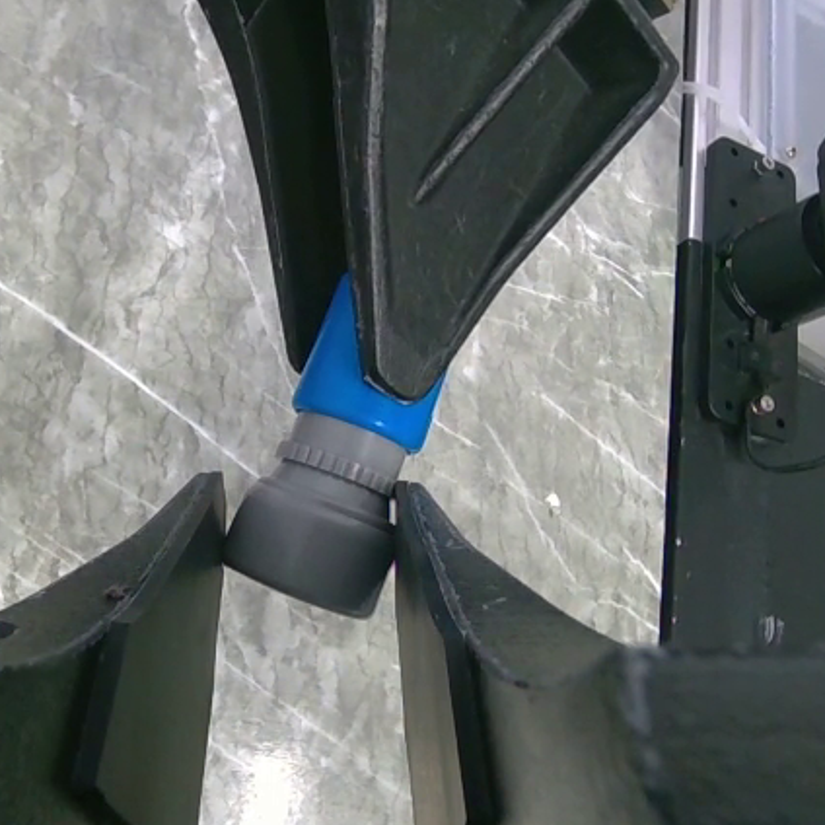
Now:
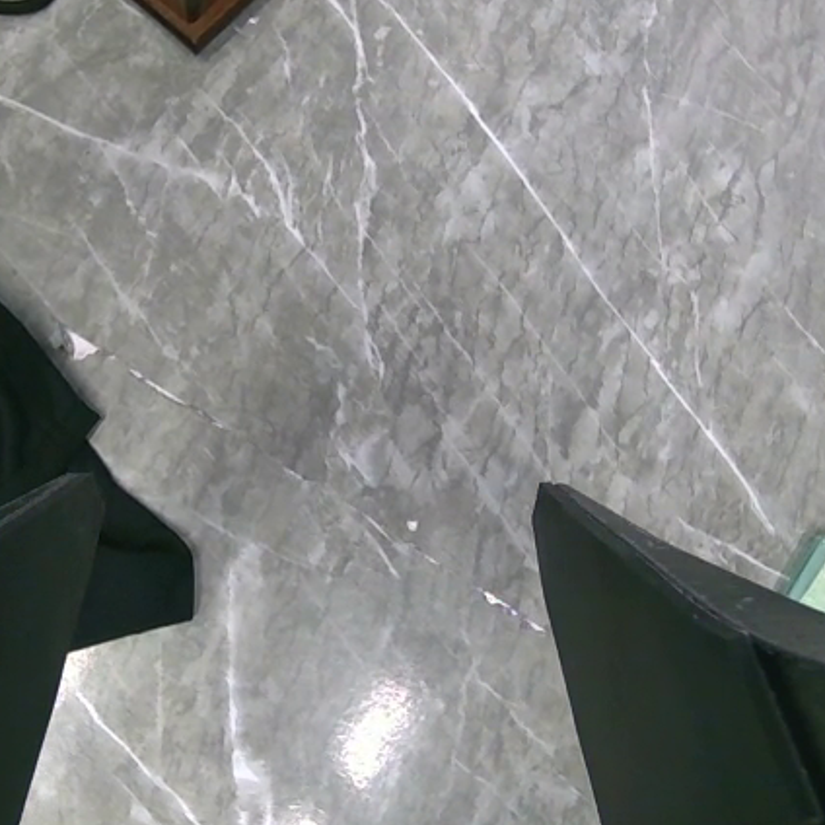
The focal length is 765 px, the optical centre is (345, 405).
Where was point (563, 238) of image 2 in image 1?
[194, 428]
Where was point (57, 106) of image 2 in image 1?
out of view
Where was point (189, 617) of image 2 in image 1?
out of view
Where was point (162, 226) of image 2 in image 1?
out of view
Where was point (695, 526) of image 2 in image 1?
hidden
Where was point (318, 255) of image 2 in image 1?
out of view
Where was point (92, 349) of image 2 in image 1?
out of view
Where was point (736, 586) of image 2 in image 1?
on the gripper
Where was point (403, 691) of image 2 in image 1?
out of view
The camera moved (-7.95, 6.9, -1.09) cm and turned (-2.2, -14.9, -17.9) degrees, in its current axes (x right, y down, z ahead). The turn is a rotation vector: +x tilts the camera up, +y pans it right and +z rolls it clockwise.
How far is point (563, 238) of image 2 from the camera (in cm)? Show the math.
In image 1: (194, 428)
Lens distortion: small
Corrected for the turn = (194, 428) rotated by (2.2, 14.9, 17.9) degrees = (397, 383)
Shift in x = 397 − 563 = -166 px
Pixels from centre = 397 − 345 = 52 px
Depth = (focal length × move right − pixels from centre × move ahead) / shift = (765 × (-7.95) − 52 × (-1.09)) / (-166) = (-6081.75 − (-56.68)) / (-166) = -6025.07 / (-166) = 36.3 cm
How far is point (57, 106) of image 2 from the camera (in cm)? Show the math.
In image 1: out of view, so can't triangulate
Estimated depth ≈ 33.2 cm
